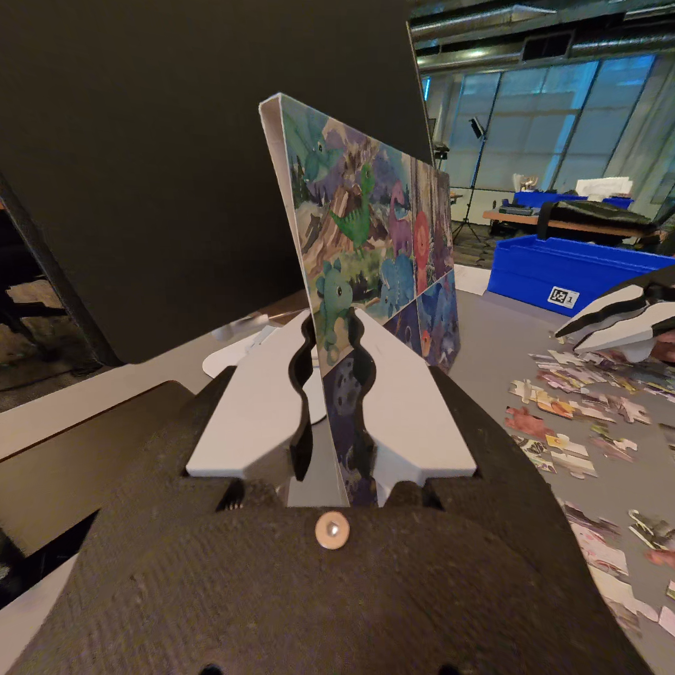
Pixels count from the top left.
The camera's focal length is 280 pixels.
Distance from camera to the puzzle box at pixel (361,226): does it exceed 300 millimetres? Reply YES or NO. NO
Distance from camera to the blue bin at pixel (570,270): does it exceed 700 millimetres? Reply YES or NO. NO
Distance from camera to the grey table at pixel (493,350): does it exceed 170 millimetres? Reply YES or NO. YES
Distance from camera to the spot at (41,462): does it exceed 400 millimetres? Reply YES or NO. NO
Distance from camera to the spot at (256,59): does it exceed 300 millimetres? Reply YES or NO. NO
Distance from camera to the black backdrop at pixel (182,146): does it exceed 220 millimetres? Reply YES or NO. NO
